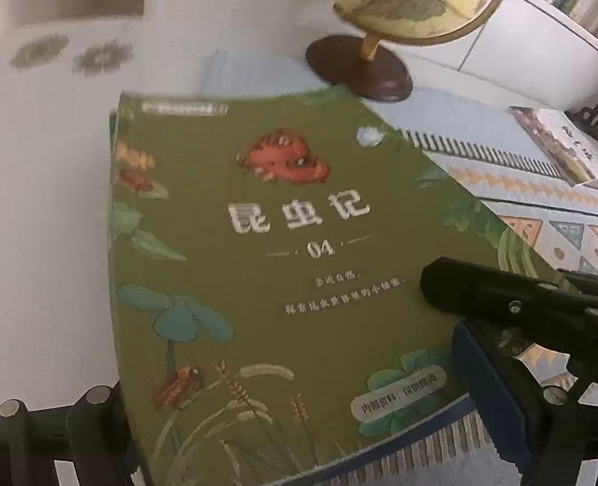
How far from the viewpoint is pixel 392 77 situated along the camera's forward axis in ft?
1.217

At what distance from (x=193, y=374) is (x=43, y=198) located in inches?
8.43

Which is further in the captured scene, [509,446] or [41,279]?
[41,279]

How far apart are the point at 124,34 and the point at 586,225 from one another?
64.9 cm

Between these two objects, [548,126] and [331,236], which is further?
[548,126]

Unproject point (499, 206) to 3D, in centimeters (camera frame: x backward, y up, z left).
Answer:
(-31.4, 3.5, -20.3)

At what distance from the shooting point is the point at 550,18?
38.2 cm

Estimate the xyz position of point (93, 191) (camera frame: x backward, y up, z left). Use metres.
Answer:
(-0.227, 0.036, 0.153)

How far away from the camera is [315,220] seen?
0.150 metres

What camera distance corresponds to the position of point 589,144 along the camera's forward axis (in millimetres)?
489

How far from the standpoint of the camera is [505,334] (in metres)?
0.101

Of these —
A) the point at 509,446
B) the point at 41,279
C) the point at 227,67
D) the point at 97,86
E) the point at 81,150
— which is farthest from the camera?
the point at 227,67

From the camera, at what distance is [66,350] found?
0.167m

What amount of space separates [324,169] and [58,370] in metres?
0.190

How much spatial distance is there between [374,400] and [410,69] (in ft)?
1.540

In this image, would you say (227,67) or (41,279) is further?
(227,67)

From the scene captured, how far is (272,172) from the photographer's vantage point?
0.554 ft

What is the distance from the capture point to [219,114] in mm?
198

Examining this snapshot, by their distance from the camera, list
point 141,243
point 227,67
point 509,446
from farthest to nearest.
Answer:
point 227,67 > point 141,243 > point 509,446

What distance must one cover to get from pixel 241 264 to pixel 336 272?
0.036 meters

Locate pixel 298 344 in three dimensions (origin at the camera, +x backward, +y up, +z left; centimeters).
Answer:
(-10.7, -3.2, 0.0)

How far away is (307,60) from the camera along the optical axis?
373mm

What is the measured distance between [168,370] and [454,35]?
40.7 cm
